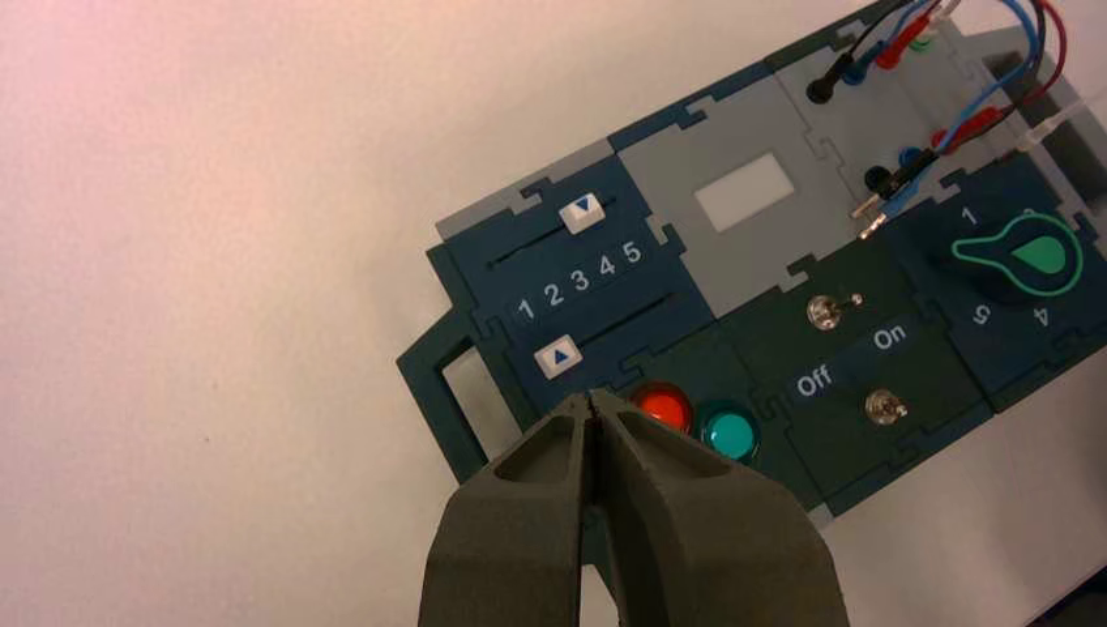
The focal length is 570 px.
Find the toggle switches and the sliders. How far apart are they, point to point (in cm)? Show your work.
Toggle switches: pixel (885, 408), depth ≈ 27.8 cm
Sliders: pixel (559, 355), depth ≈ 27.0 cm
Gap across the image ≈ 16.4 cm
Depth gap = 27.8 - 27.0 = 0.8 cm
Distance = √(gap across the image² + depth gap²) = √(16.4² + 0.8²) = 16.4 cm
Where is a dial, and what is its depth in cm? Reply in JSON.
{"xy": [1039, 256], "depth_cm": 27.2}
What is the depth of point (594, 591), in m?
0.320
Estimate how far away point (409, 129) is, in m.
0.356
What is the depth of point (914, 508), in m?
0.357
